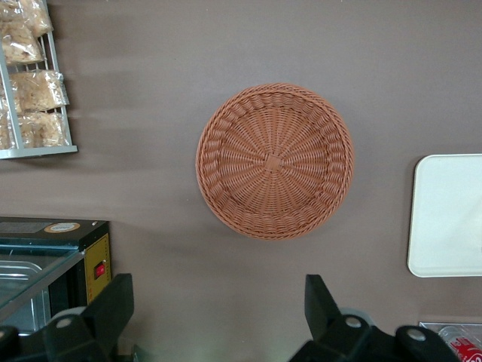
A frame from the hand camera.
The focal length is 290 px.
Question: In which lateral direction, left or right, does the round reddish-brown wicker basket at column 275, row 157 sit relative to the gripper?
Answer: right

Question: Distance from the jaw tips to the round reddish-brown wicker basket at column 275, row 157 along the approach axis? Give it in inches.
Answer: 17 inches

